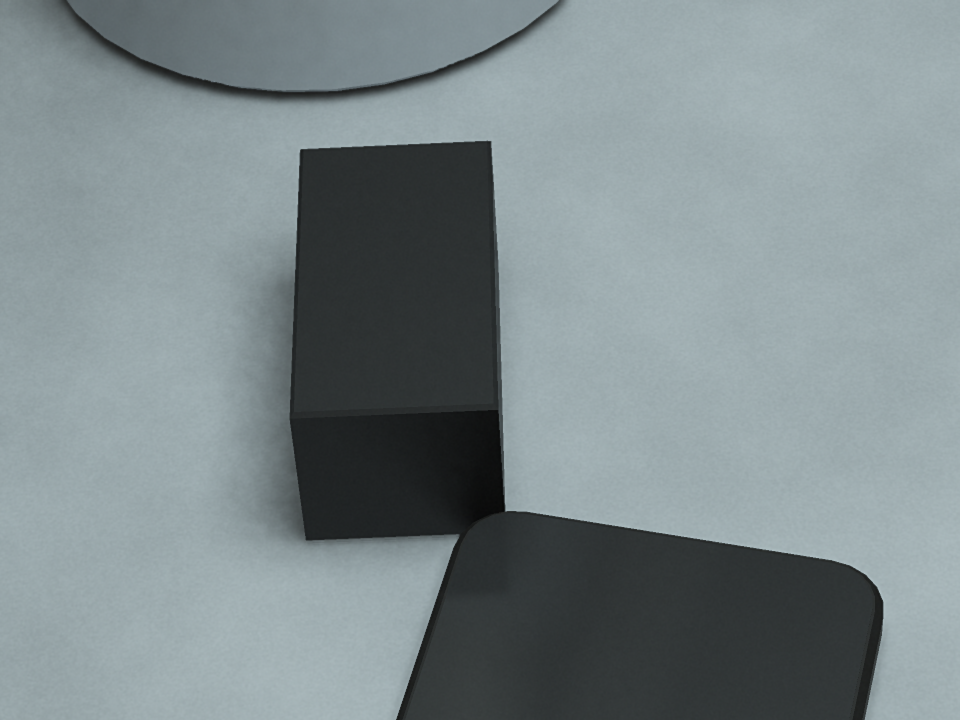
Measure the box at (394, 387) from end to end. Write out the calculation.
True size ≈ 7.7 cm
Opposite edges: (388, 145), (399, 536)
Size in the image = √((399 − 388)² + (536 − 145)²) = 391 px
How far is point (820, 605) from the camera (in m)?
0.529
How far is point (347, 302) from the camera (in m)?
0.549
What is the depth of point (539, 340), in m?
0.588
